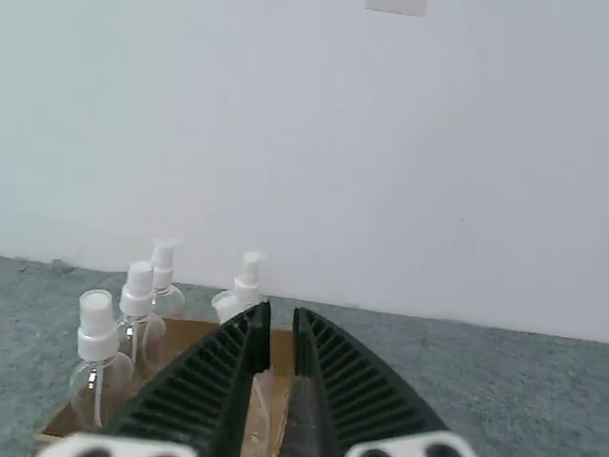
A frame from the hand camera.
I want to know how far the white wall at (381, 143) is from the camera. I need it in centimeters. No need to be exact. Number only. 51
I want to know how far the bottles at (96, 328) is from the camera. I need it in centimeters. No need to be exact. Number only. 28
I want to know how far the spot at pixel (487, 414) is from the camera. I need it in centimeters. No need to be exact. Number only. 42
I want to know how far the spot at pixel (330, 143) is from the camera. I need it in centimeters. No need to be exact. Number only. 52
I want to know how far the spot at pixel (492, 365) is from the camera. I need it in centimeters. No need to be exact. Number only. 49
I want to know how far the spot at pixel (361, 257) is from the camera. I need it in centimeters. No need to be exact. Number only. 57
